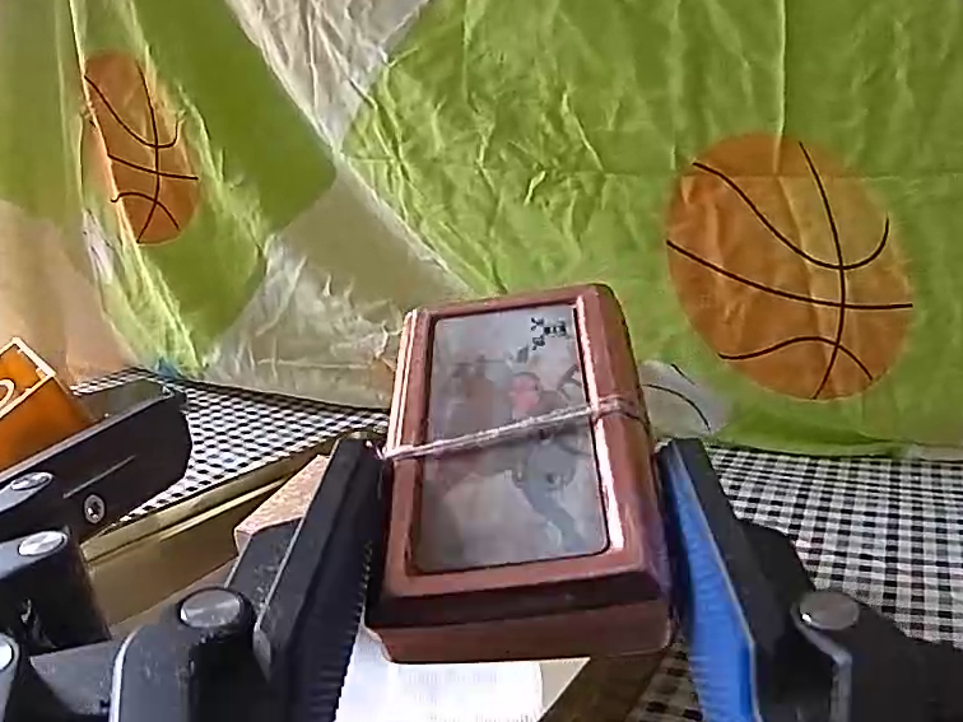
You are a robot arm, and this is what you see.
Suppose a robot drags the yellow block near (12,405) a little to the right. Relative to the image, is that toward the centre or away from the centre? Answer: Toward the centre
Would cropping away the right half of the photo leave the yellow block near (12,405) in it? Answer: Yes
